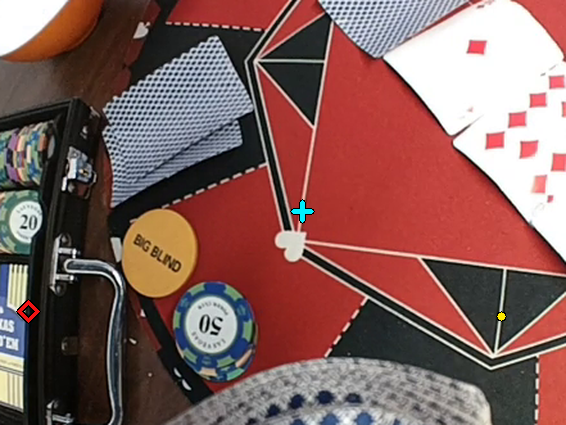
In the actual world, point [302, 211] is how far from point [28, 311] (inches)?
6.3 inches.
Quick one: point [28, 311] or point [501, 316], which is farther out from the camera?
Point [28, 311].
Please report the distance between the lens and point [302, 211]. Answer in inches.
8.5 inches.
